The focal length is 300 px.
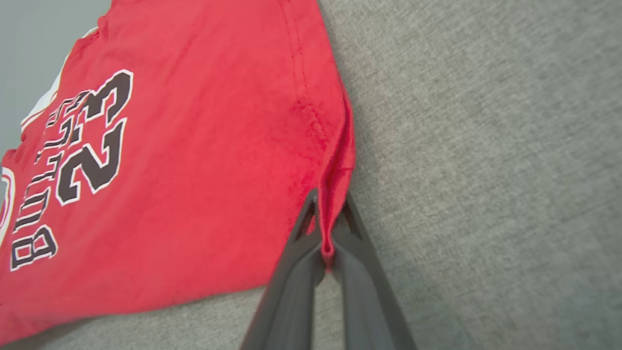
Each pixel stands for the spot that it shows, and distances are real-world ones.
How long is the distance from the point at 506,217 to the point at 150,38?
0.226m

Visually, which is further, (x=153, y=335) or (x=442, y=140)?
(x=153, y=335)

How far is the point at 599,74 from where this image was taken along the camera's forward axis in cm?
6.9

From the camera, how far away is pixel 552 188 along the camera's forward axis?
0.070m

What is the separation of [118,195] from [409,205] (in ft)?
0.508

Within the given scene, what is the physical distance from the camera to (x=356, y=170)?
0.097 meters

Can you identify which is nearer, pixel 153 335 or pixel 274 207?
pixel 274 207

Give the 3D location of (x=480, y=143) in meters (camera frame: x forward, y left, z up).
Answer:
(0.080, -0.046, 0.009)

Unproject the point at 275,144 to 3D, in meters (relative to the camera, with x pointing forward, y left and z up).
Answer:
(0.115, 0.014, 0.012)

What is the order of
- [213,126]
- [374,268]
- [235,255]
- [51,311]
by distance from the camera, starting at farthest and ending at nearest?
[51,311] → [213,126] → [235,255] → [374,268]

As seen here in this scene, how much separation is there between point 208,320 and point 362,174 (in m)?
0.086

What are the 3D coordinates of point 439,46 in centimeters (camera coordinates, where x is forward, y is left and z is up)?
(9.1, -4.0, 4.0)

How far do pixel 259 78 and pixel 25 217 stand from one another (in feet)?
0.772

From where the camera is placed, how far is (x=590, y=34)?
7.1 cm

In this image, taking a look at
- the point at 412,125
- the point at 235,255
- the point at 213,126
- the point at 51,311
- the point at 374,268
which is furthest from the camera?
the point at 51,311

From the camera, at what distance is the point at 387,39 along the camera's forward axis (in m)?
0.101

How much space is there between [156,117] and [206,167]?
0.059m

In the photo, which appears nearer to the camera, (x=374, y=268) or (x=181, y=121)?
(x=374, y=268)

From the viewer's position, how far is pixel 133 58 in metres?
0.203

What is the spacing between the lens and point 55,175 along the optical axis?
221mm

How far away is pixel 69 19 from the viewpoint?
60.4cm

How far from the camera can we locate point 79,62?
28.6 centimetres
